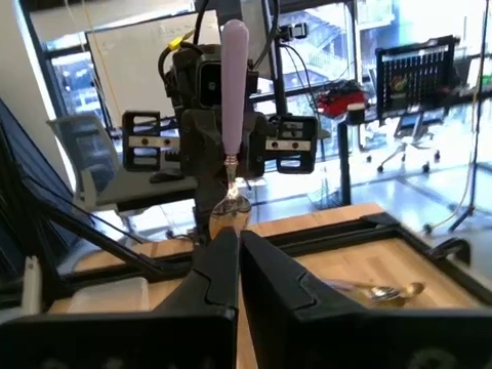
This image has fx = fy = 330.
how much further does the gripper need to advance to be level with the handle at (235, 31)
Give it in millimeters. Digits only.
119
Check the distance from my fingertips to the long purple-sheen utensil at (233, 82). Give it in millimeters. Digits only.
130
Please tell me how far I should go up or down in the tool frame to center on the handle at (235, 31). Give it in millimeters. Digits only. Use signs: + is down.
-72
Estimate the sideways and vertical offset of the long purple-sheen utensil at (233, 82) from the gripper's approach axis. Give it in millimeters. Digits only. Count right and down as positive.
[2, -42]
